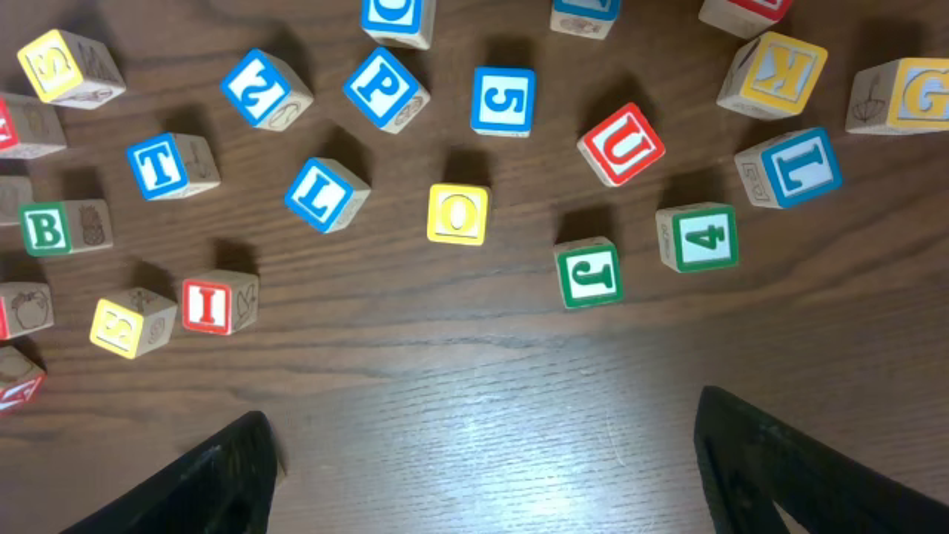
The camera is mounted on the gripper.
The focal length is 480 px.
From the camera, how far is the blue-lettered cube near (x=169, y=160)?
The distance from the camera to the blue-lettered cube near (x=169, y=160) is 26.3cm.
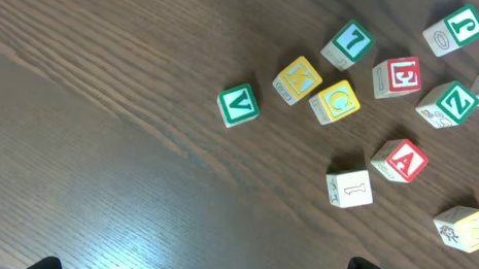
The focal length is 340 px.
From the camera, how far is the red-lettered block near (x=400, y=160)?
The distance from the camera to the red-lettered block near (x=400, y=160) is 30.0cm.
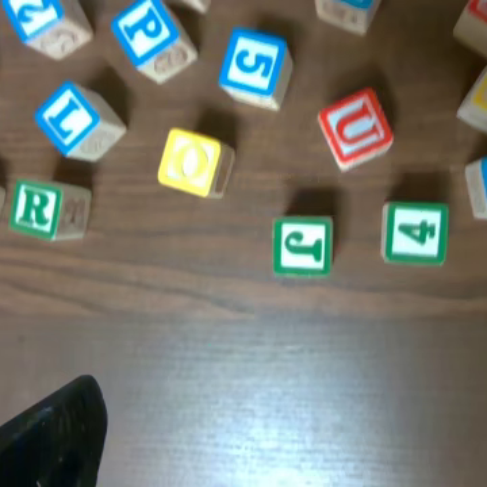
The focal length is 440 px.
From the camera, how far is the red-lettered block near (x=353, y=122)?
The distance from the camera to the red-lettered block near (x=353, y=122) is 22.3cm.
